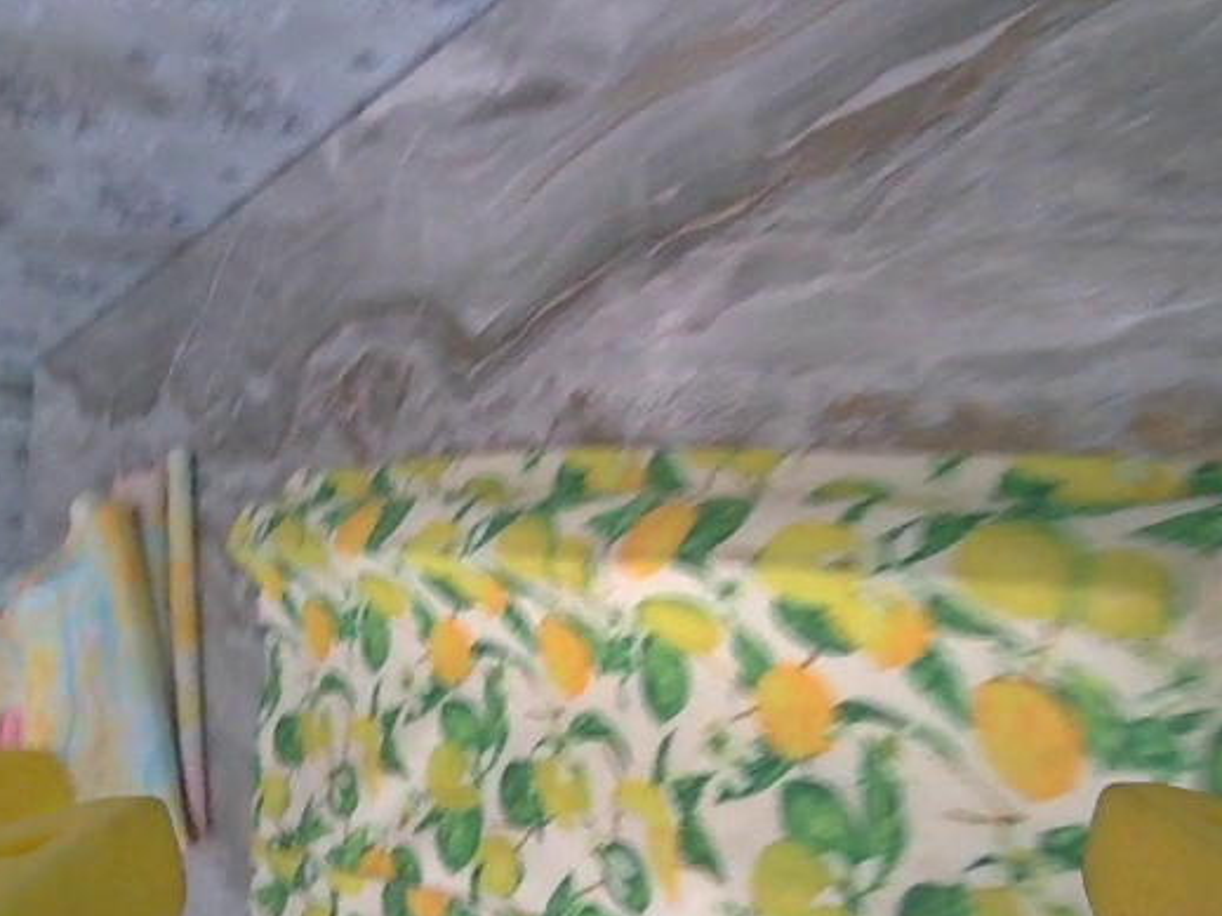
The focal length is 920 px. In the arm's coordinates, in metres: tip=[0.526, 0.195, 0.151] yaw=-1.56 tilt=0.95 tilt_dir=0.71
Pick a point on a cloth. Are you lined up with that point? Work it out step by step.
Cloth: at (655, 747)
Spot straight below the gripper: (1024, 767)
Gap right in the image ≈ -0.099 m
Gap up in the image ≈ 0.002 m
Image right, in the arm's axes = (cos(yaw), sin(yaw)) = (cos(-1.56), sin(-1.56)) = (0.011, -1.000)
Image up, in the arm's axes = (-sin(yaw), cos(yaw)) = (1.000, 0.011)
Move = gap right × image right + gap up × image up = -0.099 × (0.011, -1.000) + 0.002 × (1.000, 0.011) = (0.001, 0.099) m
Target = tip + move = (0.526, 0.195) + (0.001, 0.099) = (0.527, 0.294) m
Length of the move = √(0.001² + 0.099²) = 0.099 m
Lined up (within 0.02 m)? 0.099 ≥ 0.02, so no
